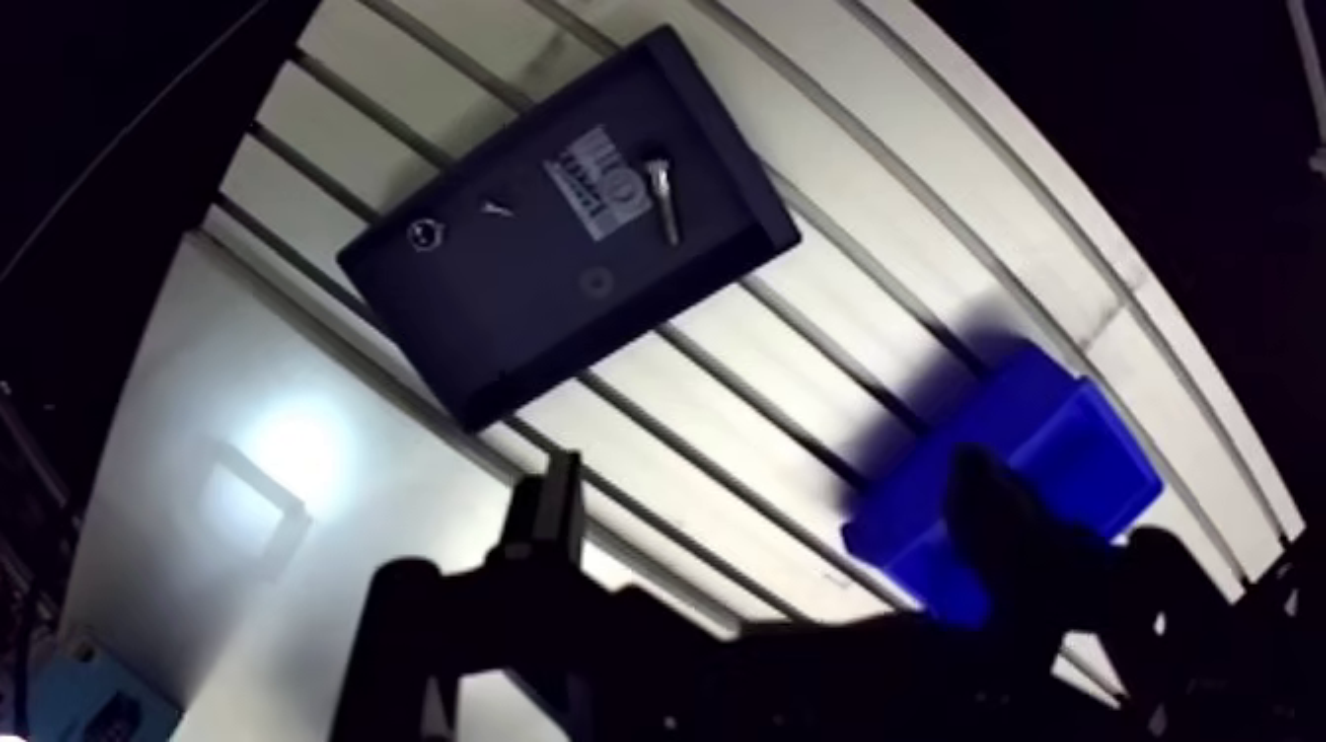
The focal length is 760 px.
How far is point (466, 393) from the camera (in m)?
0.42
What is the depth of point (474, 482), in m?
0.44
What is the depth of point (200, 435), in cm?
44.2
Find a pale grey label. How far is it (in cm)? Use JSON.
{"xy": [604, 192], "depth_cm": 38.0}
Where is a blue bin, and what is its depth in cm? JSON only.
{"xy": [1038, 415], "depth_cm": 35.2}
